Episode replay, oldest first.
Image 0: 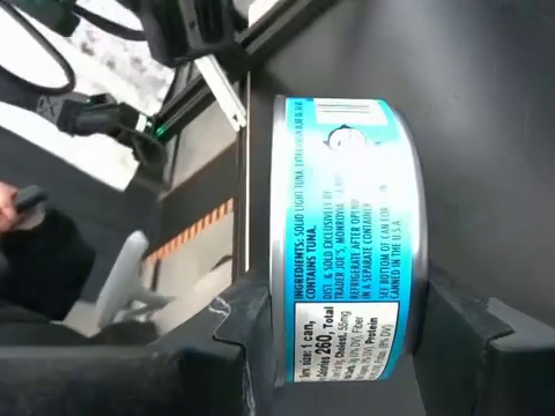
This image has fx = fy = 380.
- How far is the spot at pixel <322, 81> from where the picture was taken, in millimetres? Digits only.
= 433
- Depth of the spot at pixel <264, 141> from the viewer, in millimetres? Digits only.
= 470
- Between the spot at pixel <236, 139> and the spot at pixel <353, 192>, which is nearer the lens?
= spot at pixel <353, 192>
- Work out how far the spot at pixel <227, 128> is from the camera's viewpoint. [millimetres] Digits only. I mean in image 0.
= 553
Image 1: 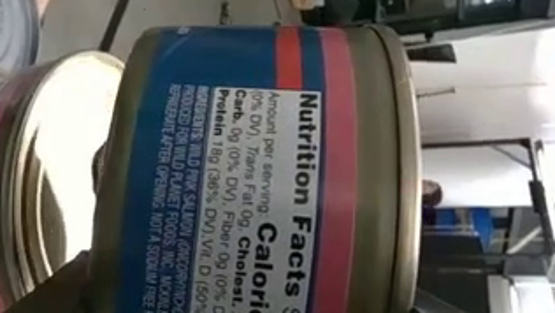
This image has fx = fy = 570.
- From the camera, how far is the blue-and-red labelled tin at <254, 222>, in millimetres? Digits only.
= 82
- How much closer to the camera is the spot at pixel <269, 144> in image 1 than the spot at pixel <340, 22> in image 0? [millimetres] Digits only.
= 377
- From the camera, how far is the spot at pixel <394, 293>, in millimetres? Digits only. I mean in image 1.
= 83
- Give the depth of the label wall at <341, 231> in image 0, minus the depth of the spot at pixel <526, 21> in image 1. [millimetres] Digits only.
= -5221
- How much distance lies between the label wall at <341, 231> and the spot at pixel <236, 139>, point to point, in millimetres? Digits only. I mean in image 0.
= 457
